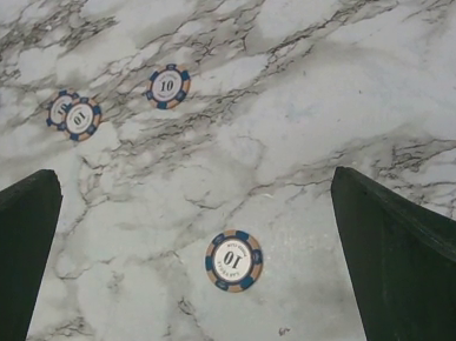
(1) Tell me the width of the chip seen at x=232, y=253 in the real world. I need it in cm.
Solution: That'd be about 4.0 cm.
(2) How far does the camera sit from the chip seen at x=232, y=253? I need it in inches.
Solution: That's 12.2 in.
